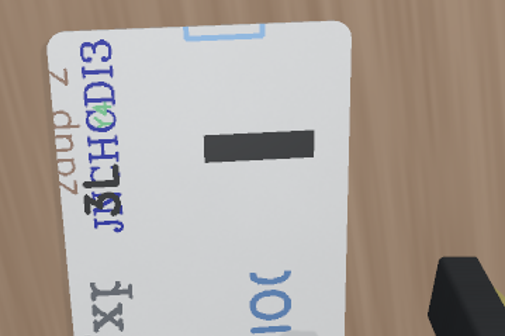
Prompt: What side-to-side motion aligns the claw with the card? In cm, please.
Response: Right by 1.2 cm

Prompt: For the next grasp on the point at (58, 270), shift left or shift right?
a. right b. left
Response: b.

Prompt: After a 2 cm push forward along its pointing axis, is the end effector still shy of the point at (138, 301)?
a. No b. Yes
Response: a.

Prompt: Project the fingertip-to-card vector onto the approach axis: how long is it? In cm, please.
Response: 1.3 cm

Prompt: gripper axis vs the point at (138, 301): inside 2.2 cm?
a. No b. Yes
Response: b.

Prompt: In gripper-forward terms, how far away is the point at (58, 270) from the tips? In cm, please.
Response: 1.1 cm

